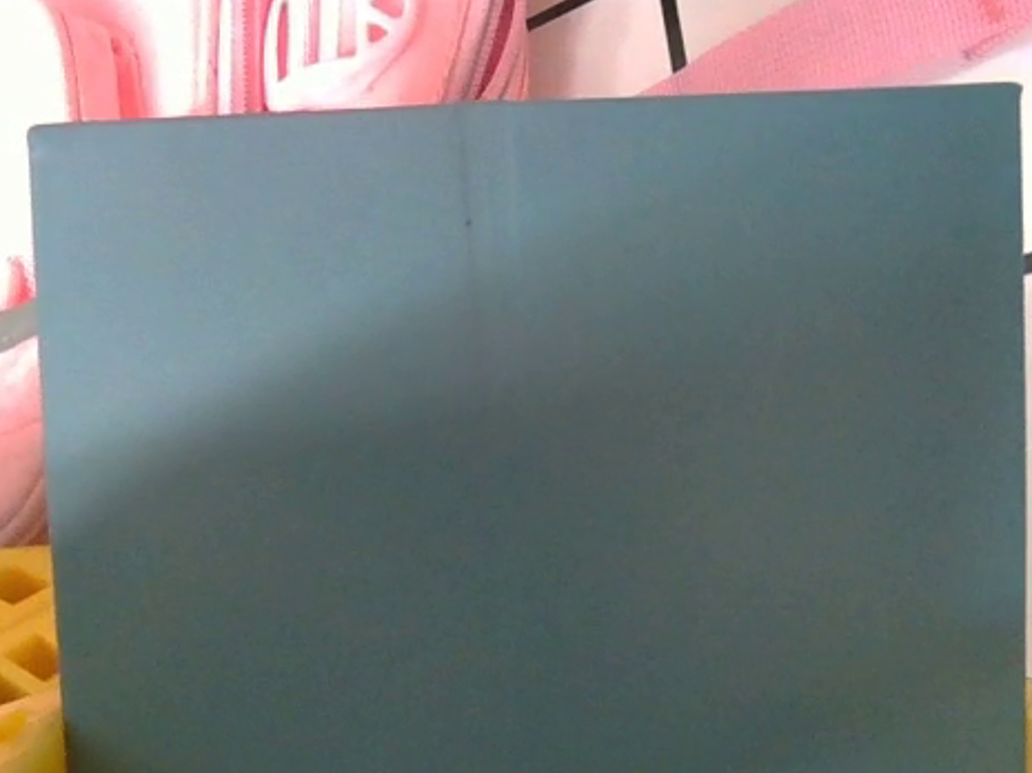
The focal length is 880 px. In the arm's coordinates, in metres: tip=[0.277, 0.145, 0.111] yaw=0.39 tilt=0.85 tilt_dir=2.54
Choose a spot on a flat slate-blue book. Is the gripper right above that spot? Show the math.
Flat slate-blue book: pixel (527, 494)
Going straight down, the gripper lands at: (544, 735)
Error right in the picture ≈ 0.014 m
Error up in the picture ≈ 0.023 m
Picture right, in the arm's axes = (cos(yaw), sin(yaw)) = (cos(0.39), sin(0.39)) = (0.925, 0.380)
Picture up, in the arm's axes = (-sin(yaw), cos(yaw)) = (-0.380, 0.925)
Move = error right × picture right + error up × picture up = 0.014 × (0.925, 0.380) + 0.023 × (-0.380, 0.925) = (0.004, 0.027) m
Target = tip + move = (0.277, 0.145) + (0.004, 0.027) = (0.281, 0.172) m
Distance to move = √(0.004² + 0.027²) = 0.027 m
Lined up (within 0.02 m)? 0.027 ≥ 0.02, so no
